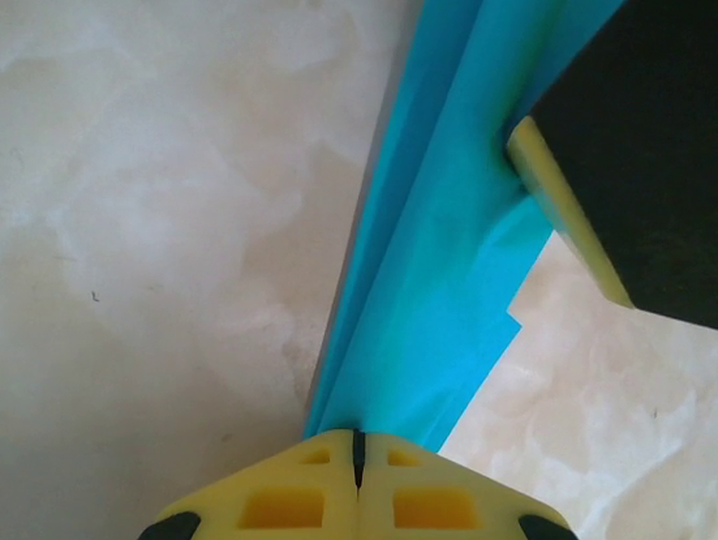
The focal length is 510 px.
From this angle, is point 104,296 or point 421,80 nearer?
point 104,296

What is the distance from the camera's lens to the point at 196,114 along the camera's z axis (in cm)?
8.9

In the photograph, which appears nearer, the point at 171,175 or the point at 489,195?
the point at 171,175

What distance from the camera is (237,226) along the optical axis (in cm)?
9.1

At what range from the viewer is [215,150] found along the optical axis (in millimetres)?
90

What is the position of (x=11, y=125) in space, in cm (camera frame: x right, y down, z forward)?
(-5.3, -2.2, 7.7)

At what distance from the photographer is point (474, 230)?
0.351 ft

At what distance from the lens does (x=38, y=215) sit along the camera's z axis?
78 millimetres

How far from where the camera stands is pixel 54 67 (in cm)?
8.0

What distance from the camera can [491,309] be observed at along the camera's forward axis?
11.1 cm

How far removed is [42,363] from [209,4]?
6.7 centimetres

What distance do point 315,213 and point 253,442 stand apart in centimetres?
4.3

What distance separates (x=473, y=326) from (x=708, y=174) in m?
0.056

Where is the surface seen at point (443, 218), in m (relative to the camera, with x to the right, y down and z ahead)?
(0.017, -0.010, 0.103)

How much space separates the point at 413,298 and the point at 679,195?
1.91 inches

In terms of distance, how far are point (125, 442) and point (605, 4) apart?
0.135m

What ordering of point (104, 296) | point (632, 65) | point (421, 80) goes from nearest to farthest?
1. point (632, 65)
2. point (104, 296)
3. point (421, 80)

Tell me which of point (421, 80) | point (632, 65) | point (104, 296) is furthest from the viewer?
point (421, 80)

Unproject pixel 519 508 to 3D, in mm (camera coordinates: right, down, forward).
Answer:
(21, 30, 65)

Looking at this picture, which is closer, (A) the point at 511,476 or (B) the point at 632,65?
(B) the point at 632,65

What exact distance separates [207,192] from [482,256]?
5.7cm

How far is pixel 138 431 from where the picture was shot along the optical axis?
82mm

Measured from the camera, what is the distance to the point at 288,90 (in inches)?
3.79
